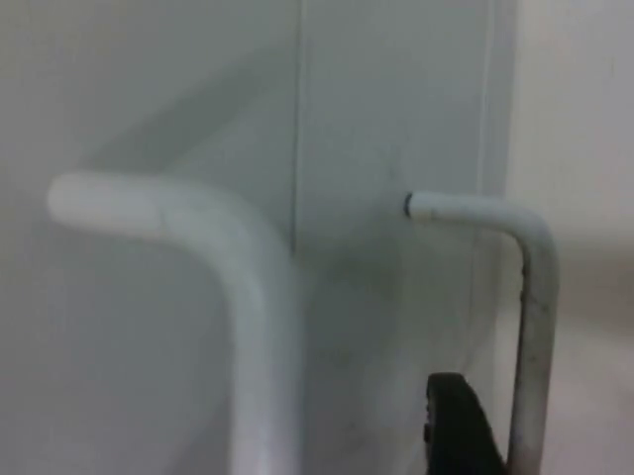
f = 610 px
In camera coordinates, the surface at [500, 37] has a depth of 15.9 cm.
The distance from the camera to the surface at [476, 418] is 9.8 cm.
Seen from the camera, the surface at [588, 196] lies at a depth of 14.7 cm.
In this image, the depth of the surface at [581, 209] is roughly 14.8 cm.
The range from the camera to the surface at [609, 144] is 14.4 cm.
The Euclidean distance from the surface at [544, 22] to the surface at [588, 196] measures 4.4 cm.
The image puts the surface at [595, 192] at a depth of 14.6 cm.
